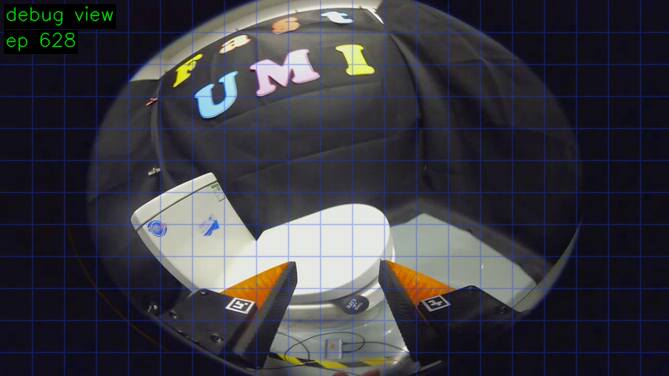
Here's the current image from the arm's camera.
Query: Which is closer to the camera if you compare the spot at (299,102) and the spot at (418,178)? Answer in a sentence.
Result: Comparing the spot at (299,102) with the spot at (418,178), the nearer to the camera is the spot at (299,102).
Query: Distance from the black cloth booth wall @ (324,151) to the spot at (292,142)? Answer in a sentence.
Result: The estimated distance from the black cloth booth wall @ (324,151) to the spot at (292,142) is 17.5 centimeters.
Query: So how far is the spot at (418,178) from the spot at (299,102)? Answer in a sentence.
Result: The actual distance between the spot at (418,178) and the spot at (299,102) is close to 86.9 centimeters.
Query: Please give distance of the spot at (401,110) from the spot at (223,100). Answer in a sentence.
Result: The spot at (401,110) and the spot at (223,100) sit about 103.1 centimeters from each other.
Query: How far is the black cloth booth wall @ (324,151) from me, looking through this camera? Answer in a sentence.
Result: The black cloth booth wall @ (324,151) sits 86.0 centimeters from the camera.
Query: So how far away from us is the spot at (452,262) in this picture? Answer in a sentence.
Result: Relative to the camera, the spot at (452,262) sits at a depth of 55.9 centimeters.
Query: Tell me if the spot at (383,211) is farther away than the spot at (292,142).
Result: Yep
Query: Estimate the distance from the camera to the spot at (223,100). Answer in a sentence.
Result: In this image, the depth of the spot at (223,100) is roughly 67.2 centimeters.
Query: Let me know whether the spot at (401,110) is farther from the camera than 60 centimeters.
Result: Yep
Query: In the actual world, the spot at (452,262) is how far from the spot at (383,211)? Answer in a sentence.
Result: The vector from the spot at (452,262) to the spot at (383,211) has a length of 57.8 centimeters.
